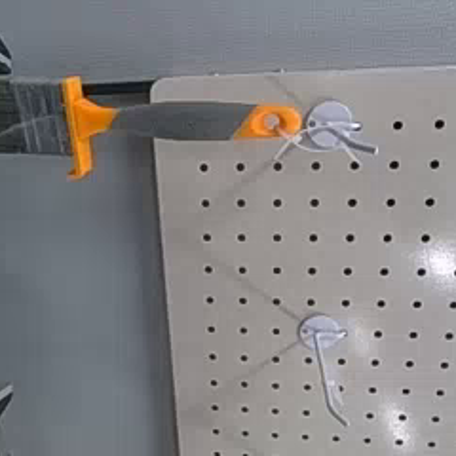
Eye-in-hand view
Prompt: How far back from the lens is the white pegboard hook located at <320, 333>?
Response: The white pegboard hook located at <320, 333> sits 35.4 cm from the camera.

